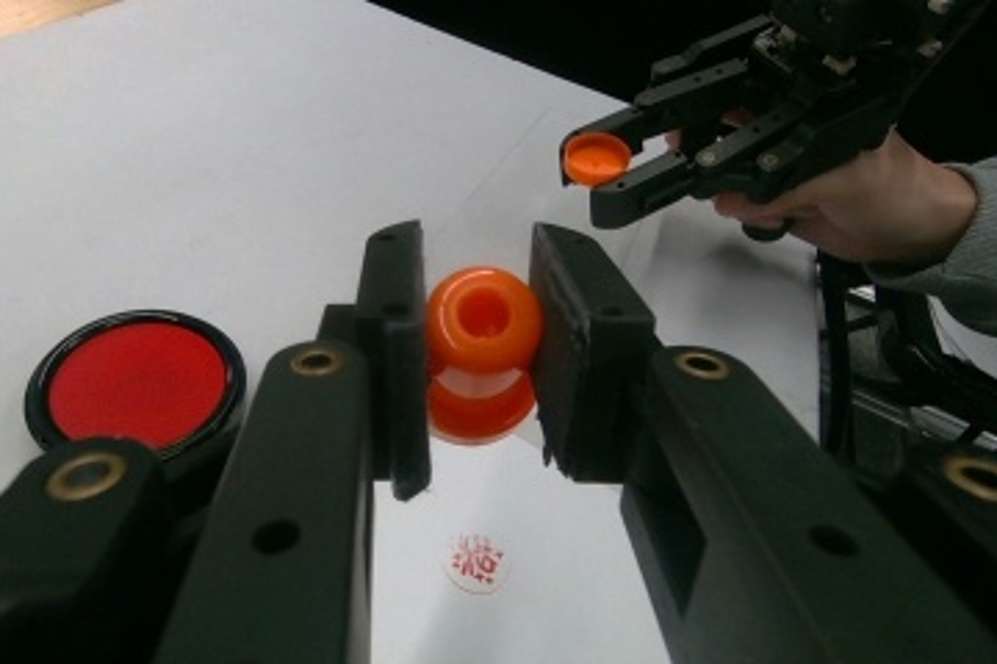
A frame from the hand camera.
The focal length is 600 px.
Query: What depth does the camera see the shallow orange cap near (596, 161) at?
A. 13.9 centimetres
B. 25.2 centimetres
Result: B.
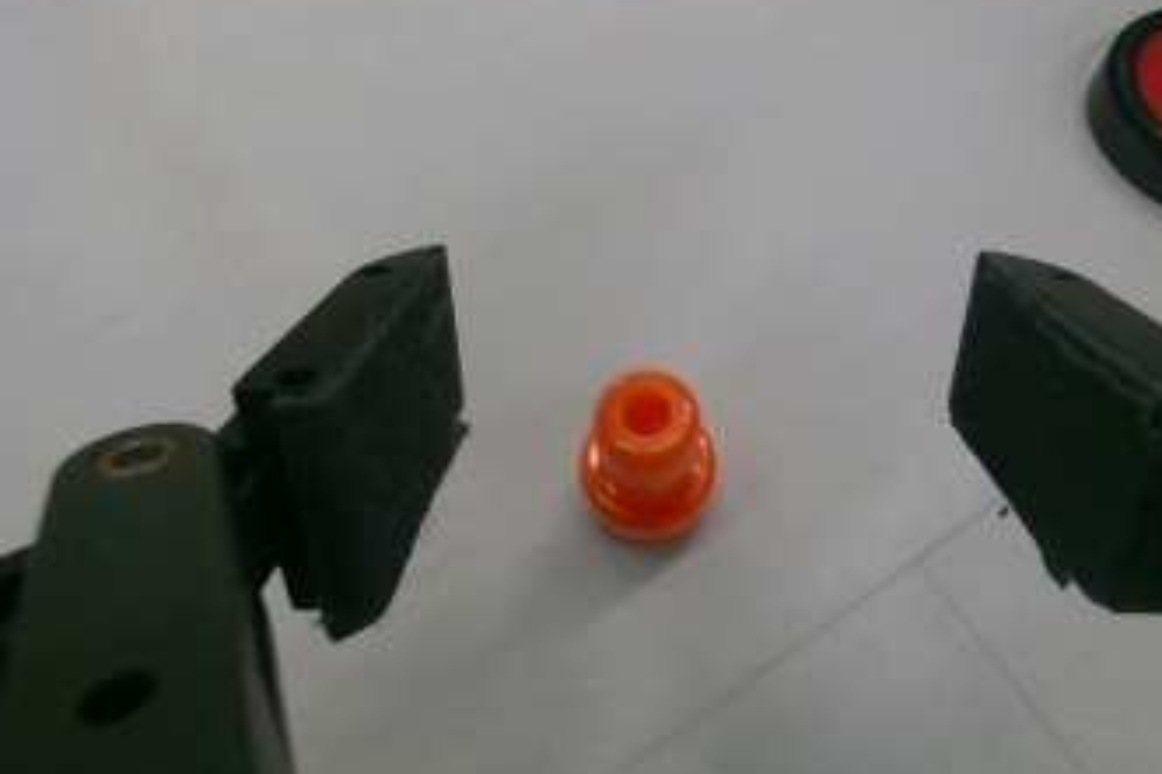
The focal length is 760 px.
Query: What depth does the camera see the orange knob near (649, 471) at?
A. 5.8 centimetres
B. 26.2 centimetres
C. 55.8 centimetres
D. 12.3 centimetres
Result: D.
